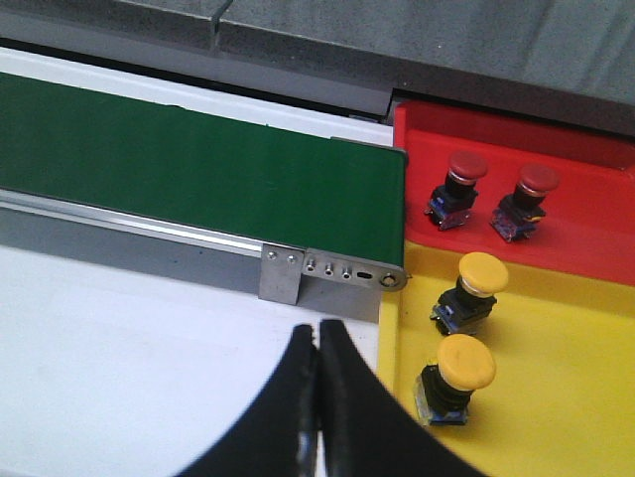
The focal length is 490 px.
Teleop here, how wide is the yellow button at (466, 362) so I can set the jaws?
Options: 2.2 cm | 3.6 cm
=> 3.6 cm
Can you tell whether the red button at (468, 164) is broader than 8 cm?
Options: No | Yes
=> No
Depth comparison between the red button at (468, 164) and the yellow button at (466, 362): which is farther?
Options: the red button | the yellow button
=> the red button
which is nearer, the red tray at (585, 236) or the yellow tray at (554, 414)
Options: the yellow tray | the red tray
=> the yellow tray
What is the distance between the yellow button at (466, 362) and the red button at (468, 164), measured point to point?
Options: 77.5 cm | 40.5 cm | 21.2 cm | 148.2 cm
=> 21.2 cm
